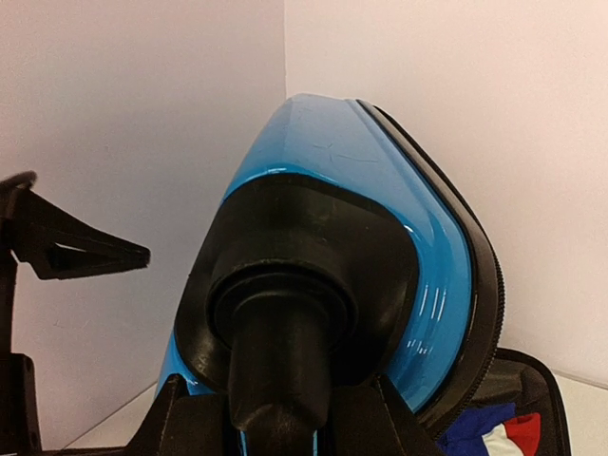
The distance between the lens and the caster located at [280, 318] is 75 mm.
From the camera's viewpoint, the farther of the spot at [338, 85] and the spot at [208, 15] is the spot at [338, 85].
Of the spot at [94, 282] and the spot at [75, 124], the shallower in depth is the spot at [75, 124].
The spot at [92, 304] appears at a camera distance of 422 mm.
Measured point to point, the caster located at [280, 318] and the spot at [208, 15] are 551 mm apart.
